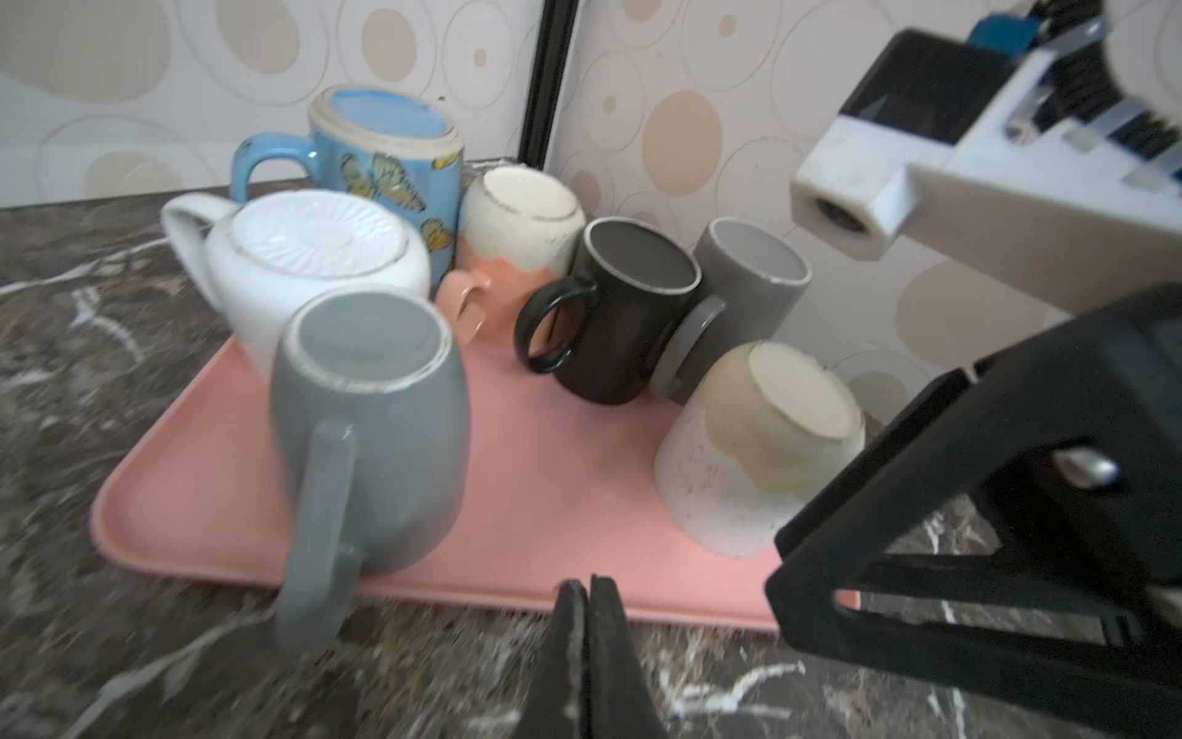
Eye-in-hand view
**In a horizontally flipped copy of this photo, which side of the tall grey mug seen at [757, 275] would the cream-and-orange mug seen at [523, 219] be on: right or left? Format: JSON**
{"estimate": "right"}

**Is the cream-and-orange mug seen at [523, 219]'s center x pixel coordinate greater than the tall grey mug seen at [757, 275]'s? Format: JSON**
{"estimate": "no"}

